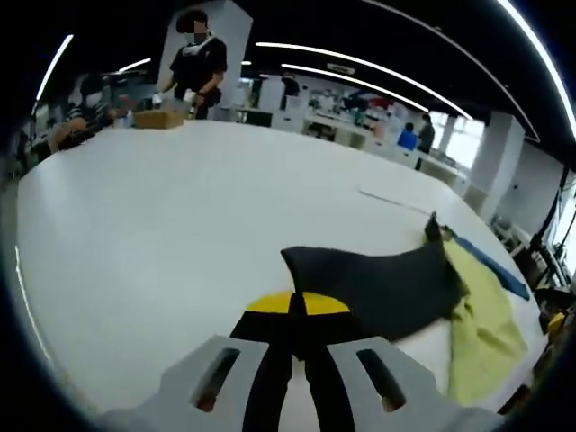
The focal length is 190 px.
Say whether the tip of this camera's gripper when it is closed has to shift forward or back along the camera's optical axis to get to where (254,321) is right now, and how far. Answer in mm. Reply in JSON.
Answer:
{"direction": "back", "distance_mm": 47}

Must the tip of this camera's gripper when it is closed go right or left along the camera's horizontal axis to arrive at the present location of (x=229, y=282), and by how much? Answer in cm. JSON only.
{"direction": "left", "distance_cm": 7.6}

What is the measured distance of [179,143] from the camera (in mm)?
603

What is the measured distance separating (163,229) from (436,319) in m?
0.437

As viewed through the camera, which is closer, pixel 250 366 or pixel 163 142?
pixel 250 366

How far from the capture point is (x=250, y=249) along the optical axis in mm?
262

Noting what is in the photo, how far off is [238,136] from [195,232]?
2.112 ft

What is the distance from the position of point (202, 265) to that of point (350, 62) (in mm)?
5795

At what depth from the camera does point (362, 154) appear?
0.935m

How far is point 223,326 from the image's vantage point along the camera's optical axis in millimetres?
157

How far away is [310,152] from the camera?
0.731 m

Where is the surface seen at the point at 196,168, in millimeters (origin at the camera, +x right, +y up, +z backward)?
(-259, 113, -441)

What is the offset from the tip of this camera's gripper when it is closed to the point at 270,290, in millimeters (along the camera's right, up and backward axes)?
(-27, -41, -86)

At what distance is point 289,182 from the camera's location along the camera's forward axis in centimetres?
45.9

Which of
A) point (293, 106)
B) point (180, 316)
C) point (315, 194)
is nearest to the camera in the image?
point (180, 316)

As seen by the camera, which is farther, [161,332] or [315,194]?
[315,194]

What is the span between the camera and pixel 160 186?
0.343m

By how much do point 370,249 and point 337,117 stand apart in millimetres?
5616

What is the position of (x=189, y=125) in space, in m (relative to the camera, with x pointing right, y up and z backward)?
(-0.627, 0.510, -0.913)

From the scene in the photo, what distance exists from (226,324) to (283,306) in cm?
11.1

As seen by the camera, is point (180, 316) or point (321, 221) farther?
point (321, 221)

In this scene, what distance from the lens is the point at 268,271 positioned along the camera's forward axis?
0.236 meters

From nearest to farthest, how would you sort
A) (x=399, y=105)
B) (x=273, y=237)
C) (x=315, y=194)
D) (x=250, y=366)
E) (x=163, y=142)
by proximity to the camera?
1. (x=250, y=366)
2. (x=273, y=237)
3. (x=315, y=194)
4. (x=163, y=142)
5. (x=399, y=105)

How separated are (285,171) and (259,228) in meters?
0.251

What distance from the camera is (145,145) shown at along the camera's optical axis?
545 mm

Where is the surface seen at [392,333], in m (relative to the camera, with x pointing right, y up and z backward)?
(0.108, -0.135, -0.161)

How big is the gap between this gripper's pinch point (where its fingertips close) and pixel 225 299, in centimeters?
10.8
